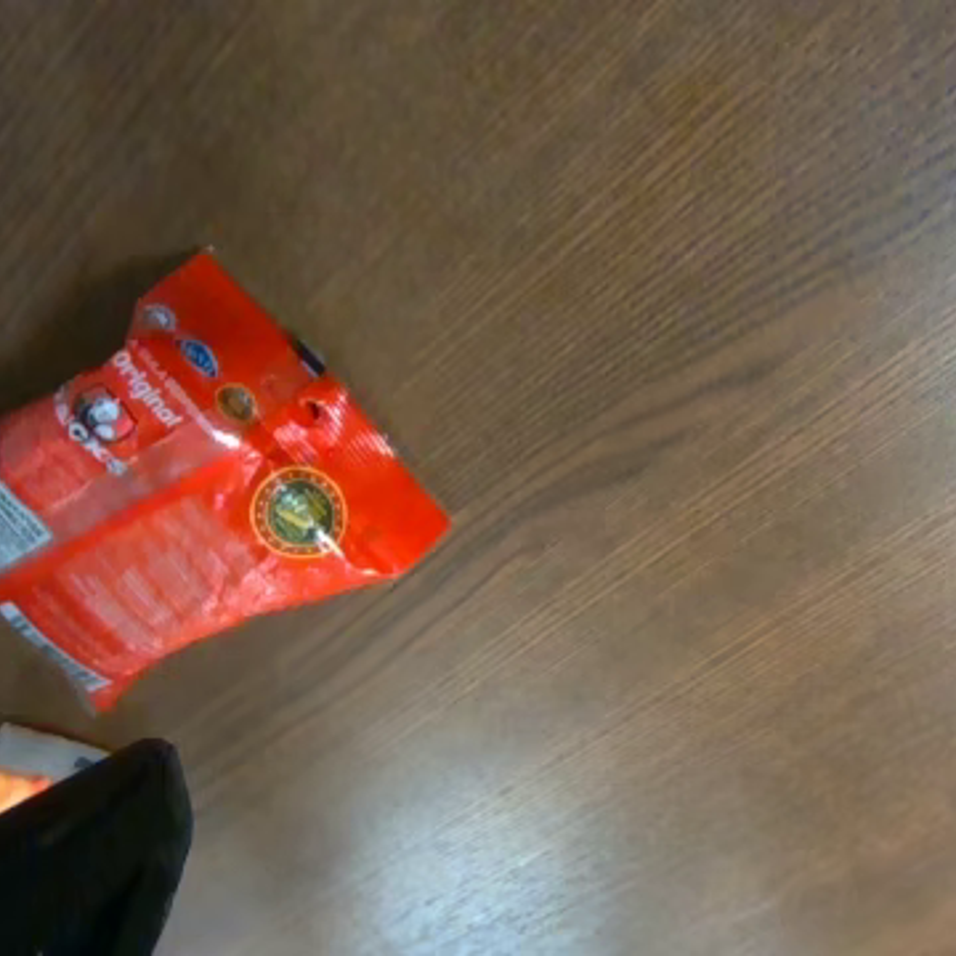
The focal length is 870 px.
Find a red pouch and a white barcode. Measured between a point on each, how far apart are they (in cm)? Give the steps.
Red pouch: pixel (189, 495), depth ≈ 25.4 cm
White barcode: pixel (83, 675), depth ≈ 29.2 cm
Difference in the image plane ≈ 8.3 cm
Depth difference = 29.2 - 25.4 = 3.8 cm
Total distance = √(difference in the image plane² + depth difference²) = √(8.3² + 3.8²) = 9.1 cm
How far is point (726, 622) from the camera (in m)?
0.30
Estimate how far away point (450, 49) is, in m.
0.23
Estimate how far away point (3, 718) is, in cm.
34.6
